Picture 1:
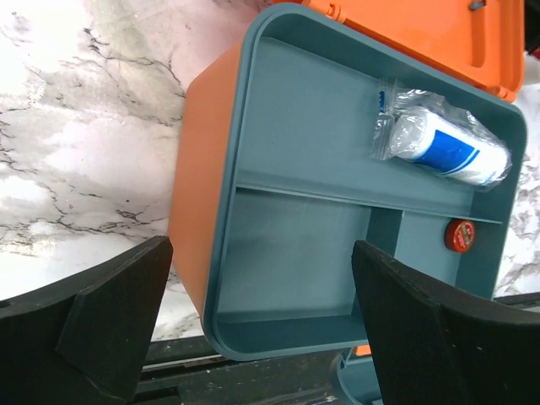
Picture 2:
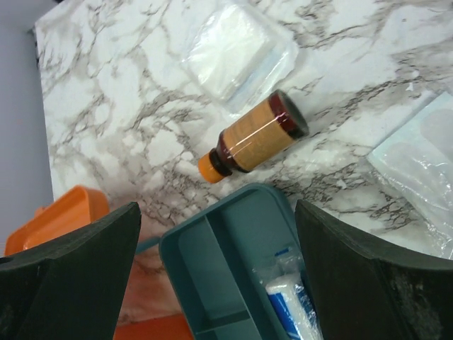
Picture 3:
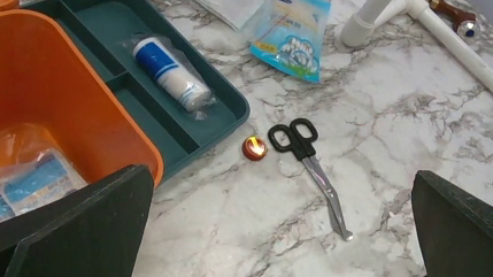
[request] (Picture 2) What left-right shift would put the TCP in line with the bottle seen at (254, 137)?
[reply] 1 inch right.
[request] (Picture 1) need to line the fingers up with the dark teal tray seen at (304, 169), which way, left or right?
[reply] Right for the dark teal tray seen at (304, 169).
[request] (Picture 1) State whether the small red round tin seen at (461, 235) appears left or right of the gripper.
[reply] Confirmed: right.
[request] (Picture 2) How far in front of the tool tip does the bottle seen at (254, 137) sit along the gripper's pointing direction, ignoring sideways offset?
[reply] Approximately 3 inches.
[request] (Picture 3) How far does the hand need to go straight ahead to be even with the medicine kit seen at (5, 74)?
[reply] I'd say 6 inches.
